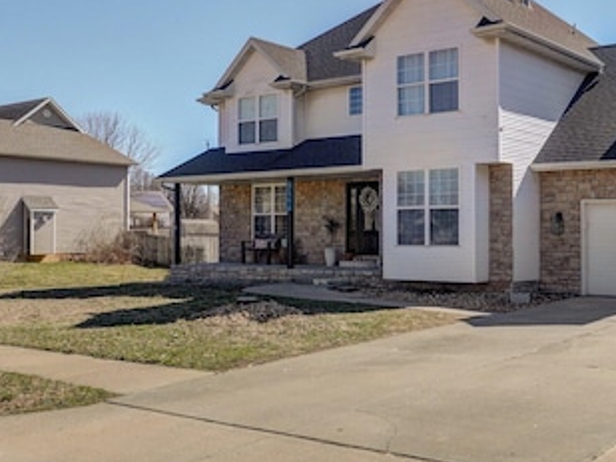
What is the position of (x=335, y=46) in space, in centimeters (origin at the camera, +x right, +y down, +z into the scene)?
(91, -582, 2395)

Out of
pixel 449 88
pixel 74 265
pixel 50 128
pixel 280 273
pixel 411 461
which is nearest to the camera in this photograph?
pixel 411 461

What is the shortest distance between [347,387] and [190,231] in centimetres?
2790

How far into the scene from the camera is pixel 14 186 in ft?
122

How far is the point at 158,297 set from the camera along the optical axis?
762 inches

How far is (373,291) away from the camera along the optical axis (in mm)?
18391

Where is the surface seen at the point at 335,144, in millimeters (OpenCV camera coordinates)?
(833, -2501, 21906)

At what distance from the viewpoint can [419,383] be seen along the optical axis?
8.62m

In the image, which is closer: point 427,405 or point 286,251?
point 427,405

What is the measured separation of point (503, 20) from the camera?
638 inches

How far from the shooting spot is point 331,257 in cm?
2160

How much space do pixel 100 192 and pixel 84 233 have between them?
8.17ft

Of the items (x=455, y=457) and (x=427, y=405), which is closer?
(x=455, y=457)

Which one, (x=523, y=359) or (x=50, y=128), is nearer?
(x=523, y=359)

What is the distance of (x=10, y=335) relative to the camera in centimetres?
1365

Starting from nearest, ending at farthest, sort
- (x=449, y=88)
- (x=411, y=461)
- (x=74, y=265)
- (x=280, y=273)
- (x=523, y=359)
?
(x=411, y=461), (x=523, y=359), (x=449, y=88), (x=280, y=273), (x=74, y=265)

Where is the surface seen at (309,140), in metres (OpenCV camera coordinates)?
(0.10, -2.75, 23.14)

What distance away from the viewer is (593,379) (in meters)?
8.25

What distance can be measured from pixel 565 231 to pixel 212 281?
10.4 metres

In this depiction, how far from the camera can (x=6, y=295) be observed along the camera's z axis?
21.5 metres

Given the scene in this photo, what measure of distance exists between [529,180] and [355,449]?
12.5m

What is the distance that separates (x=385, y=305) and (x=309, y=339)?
423 centimetres

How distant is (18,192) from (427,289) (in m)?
25.2
